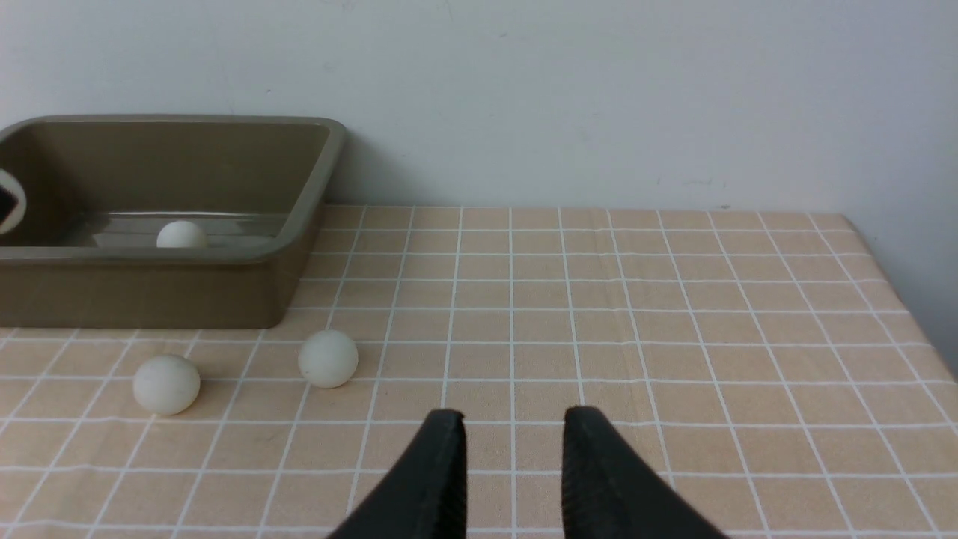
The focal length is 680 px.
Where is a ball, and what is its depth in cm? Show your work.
Pixel: (327, 352)
Edges: (299, 359), (358, 359)
Size in the image = 358 - 299 = 59 px
Physical size ≈ 3.9 cm
Depth = focal length · physical size / size in the image = 680 · 3.9 / 59 = 44.9 cm
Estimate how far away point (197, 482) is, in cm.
41.9
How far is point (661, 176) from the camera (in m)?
0.659
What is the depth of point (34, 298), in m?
0.498
